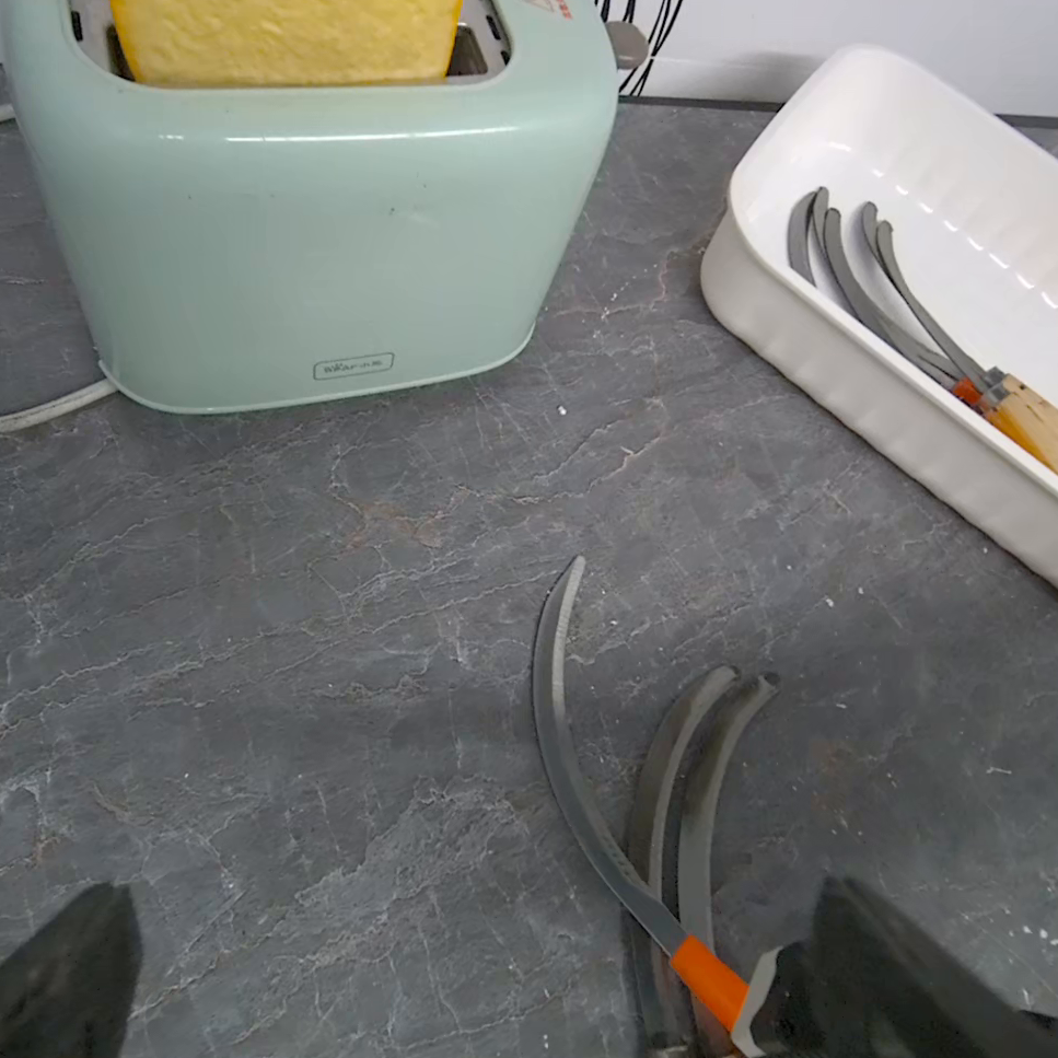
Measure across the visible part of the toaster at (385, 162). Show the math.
Real span ≈ 20.5 cm
Opposite edges: (29, 151), (596, 169)
Apparent span = √((596 - 29)² + (169 - 151)²) = 567 px
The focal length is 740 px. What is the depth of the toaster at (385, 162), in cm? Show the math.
Depth = focal length · real span / apparent span = 740 · 20.5 / 567 = 26.8 cm
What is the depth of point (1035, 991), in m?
0.344
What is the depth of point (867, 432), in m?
0.440
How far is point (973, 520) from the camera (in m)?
0.434
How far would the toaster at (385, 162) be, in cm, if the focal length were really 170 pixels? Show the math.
Depth = focal length · real span / apparent span = 170 · 20.5 / 567 = 6.1 cm
